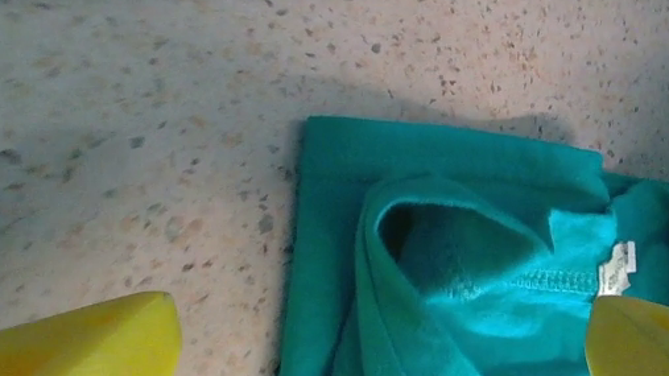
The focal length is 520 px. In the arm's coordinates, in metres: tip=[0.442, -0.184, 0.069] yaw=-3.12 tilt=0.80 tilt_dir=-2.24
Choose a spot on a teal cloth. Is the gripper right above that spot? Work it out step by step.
Teal cloth: at (451, 246)
Where the gripper would land: (273, 278)
Error right in the image ≈ 0.042 m
Error up in the image ≈ 0.009 m
Image right, in the arm's axes = (cos(yaw), sin(yaw)) = (cos(-3.12), sin(-3.12)) = (-1.000, -0.022)
Image up, in the arm's axes = (-sin(yaw), cos(yaw)) = (0.022, -1.000)
Move = error right · image right + error up · image up = 0.042 · (-1.000, -0.022) + 0.009 · (0.022, -1.000) = (-0.042, -0.010) m
New position = tip + move = (0.442, -0.184) + (-0.042, -0.010) = (0.400, -0.194) m
Length of the move = √((-0.042)² + (-0.010)²) = 0.043 m
Lined up (within 0.02 m)? 0.043 ≥ 0.02, so no
